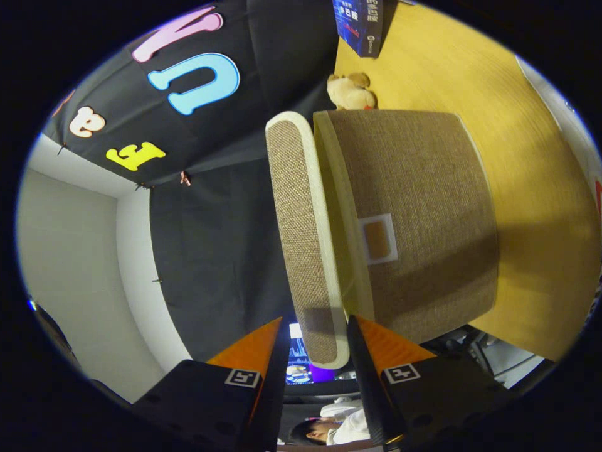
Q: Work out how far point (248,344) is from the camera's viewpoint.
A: approx. 9.6cm
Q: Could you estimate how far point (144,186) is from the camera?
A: approx. 117.5cm
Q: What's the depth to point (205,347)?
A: approx. 111.6cm
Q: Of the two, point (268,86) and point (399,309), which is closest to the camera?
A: point (399,309)
